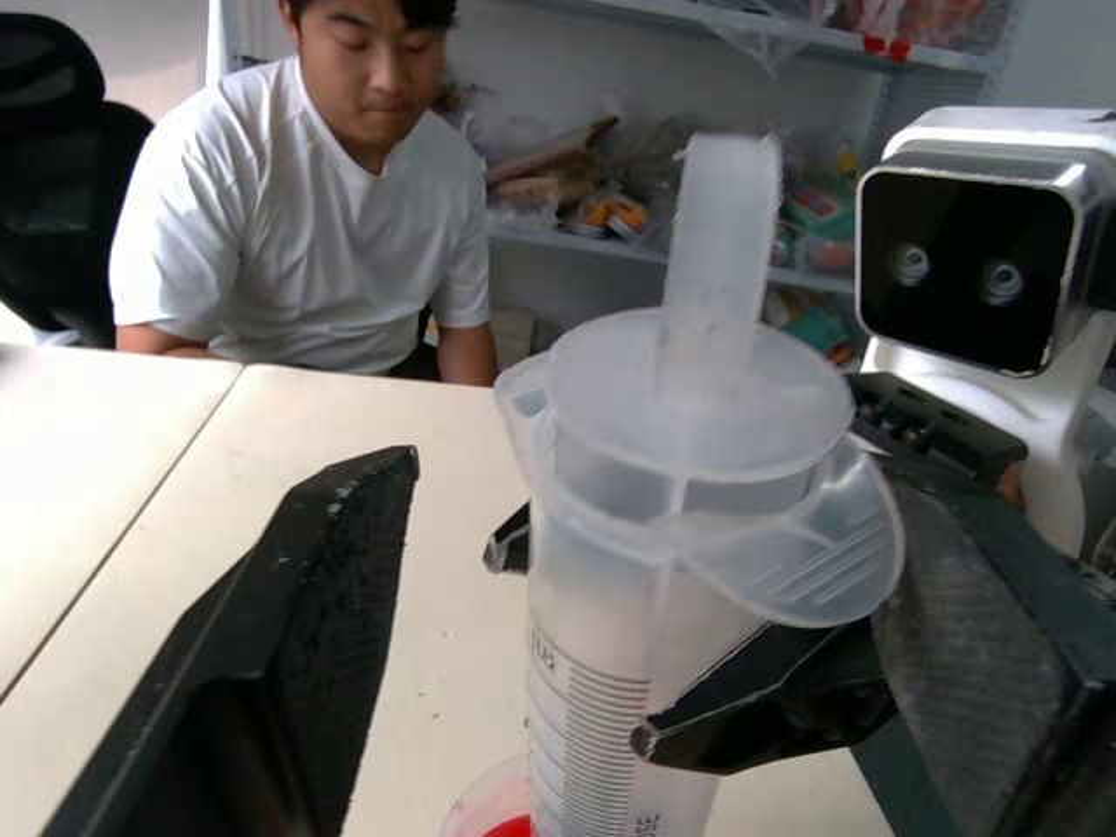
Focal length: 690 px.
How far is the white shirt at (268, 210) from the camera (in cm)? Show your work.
True size ≈ 48.3 cm
Opposite edges: (136, 171), (487, 276)
Apparent size = √((487 - 136)² + (276 - 171)²) = 366 px
Distance from the camera = focal length × true size / apparent size = 690 × 48.3 / 366 = 91.1 cm
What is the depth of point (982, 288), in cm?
13.2
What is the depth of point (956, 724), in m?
0.071
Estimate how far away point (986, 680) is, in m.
0.067
